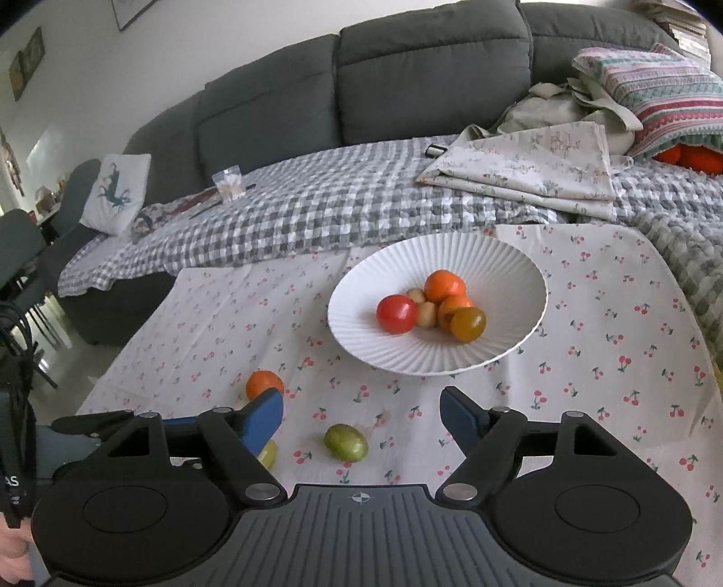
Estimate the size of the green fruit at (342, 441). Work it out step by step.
True size ~ 3.5 cm
Edges: (325, 433), (367, 454)
Size in the image = sqrt((367 - 325)**2 + (454 - 433)**2) = 47 px
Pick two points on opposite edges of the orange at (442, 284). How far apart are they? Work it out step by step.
True size ~ 4.0 cm
Edges: (424, 291), (461, 279)
Size in the image = sqrt((461 - 424)**2 + (291 - 279)**2) = 39 px
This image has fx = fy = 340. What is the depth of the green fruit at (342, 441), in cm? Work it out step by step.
Depth = focal length * true size / size in the image = 340 * 3.5 / 47 = 25.3 cm
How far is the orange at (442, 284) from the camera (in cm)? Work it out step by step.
Depth = focal length * true size / size in the image = 340 * 4.0 / 39 = 34.9 cm
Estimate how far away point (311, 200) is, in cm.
55.7
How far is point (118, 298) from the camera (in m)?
0.806
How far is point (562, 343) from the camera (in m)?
0.269
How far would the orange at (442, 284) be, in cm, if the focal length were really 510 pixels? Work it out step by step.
Depth = focal length * true size / size in the image = 510 * 4.0 / 39 = 52.3 cm
